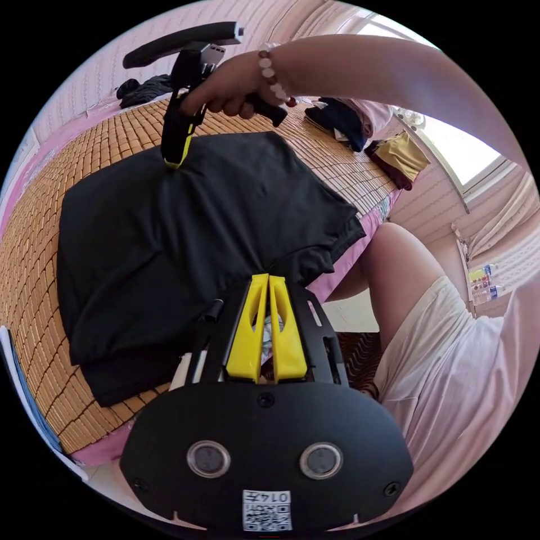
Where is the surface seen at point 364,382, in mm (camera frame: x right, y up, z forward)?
(165, -189, 216)

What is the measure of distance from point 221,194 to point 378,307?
1.104 feet

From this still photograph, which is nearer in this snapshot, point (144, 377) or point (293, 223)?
point (144, 377)

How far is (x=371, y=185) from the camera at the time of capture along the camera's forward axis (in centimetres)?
38.4

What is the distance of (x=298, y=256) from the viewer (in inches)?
7.15

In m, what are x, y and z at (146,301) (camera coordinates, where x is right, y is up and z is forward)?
(-0.117, -0.023, 0.120)

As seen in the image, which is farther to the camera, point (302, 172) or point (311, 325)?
point (302, 172)

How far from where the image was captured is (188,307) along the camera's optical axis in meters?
0.130

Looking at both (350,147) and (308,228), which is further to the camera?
(350,147)

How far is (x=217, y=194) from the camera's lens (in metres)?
0.173

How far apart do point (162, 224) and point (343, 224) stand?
0.817 feet

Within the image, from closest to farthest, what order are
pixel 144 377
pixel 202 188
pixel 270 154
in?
pixel 144 377 < pixel 202 188 < pixel 270 154

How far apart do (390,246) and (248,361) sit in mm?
364

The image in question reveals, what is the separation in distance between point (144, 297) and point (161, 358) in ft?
0.190

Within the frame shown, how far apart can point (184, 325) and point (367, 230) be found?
1.200 ft

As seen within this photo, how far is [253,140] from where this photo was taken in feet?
0.796

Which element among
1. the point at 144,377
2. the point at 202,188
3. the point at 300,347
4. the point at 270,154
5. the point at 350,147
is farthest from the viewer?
the point at 350,147

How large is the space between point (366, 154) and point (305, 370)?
857 millimetres

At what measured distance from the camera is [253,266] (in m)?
0.164

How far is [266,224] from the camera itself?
0.607 ft

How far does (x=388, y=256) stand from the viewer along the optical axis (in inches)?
11.00

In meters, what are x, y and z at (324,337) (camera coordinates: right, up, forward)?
(0.027, -0.031, 0.075)

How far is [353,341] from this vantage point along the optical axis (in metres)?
0.315
